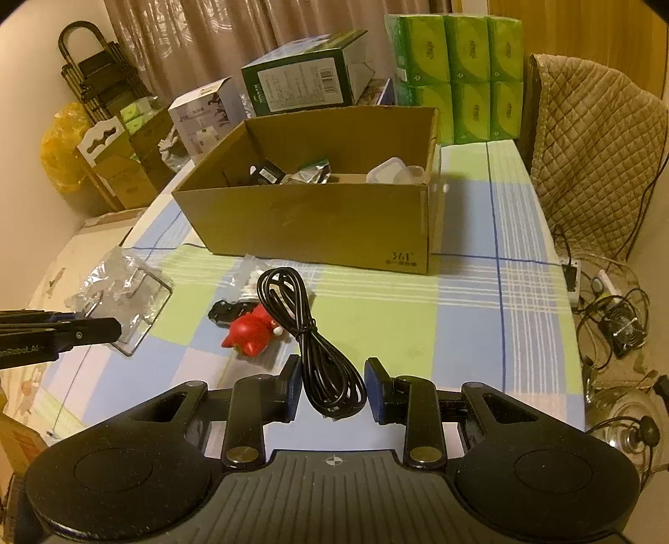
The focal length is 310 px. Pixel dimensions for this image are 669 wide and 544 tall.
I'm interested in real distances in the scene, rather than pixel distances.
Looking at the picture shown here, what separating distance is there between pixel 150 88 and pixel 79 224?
0.985 meters

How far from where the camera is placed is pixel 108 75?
1194 millimetres

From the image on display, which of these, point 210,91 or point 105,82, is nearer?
point 210,91

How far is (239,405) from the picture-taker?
7.8 cm

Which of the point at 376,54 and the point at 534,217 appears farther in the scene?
the point at 376,54

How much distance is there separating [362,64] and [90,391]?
78.8 cm

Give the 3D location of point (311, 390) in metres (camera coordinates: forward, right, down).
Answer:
(0.129, -0.010, 0.043)

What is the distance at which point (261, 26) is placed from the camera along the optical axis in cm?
107.6

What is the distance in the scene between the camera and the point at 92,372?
36.9 centimetres

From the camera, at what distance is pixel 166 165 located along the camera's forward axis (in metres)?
1.134

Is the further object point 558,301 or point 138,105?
point 138,105

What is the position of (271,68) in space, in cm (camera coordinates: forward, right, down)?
(45.7, -11.4, -40.4)

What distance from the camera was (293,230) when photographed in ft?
1.204

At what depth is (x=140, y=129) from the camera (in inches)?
40.70

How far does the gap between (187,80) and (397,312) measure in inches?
74.55

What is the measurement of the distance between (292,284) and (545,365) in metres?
0.269

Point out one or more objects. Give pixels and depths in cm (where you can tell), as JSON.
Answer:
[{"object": "box", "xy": [317, 217], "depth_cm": 33.7}, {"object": "padded chair", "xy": [593, 146]}, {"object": "coiled black cable", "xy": [309, 334]}]

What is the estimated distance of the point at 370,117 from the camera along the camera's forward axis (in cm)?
42.0
